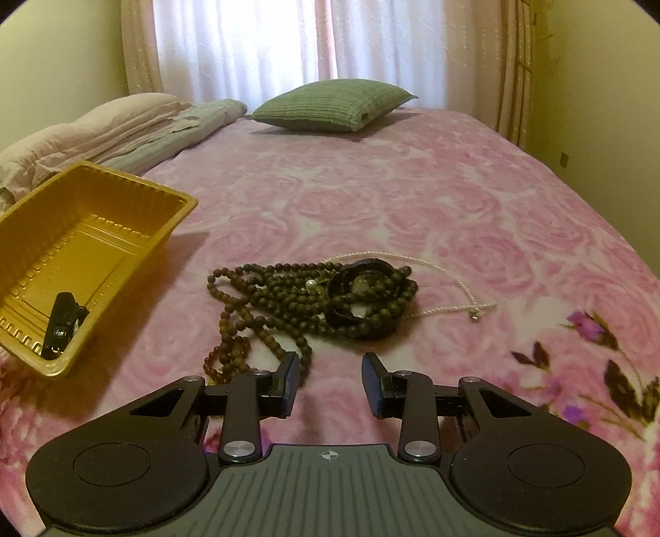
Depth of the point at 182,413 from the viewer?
6.7 cm

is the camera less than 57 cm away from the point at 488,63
No

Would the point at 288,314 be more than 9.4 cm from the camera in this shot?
Yes

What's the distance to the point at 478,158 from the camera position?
53.7 cm

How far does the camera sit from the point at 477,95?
143.4 cm

